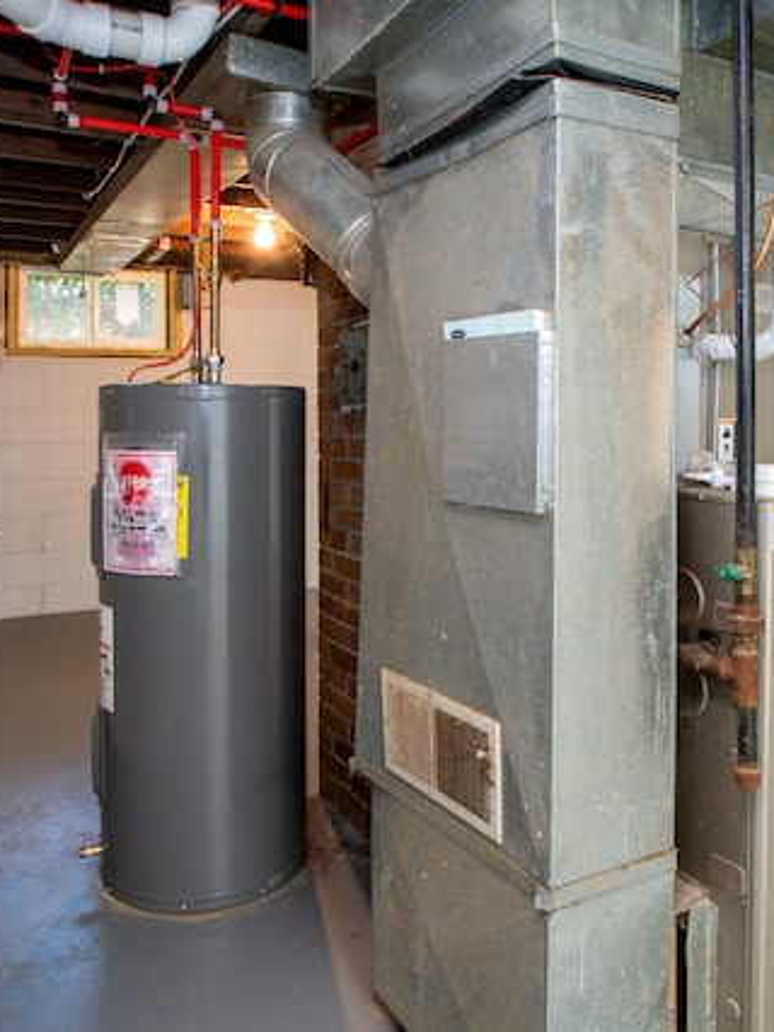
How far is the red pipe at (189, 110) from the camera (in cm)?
268.2
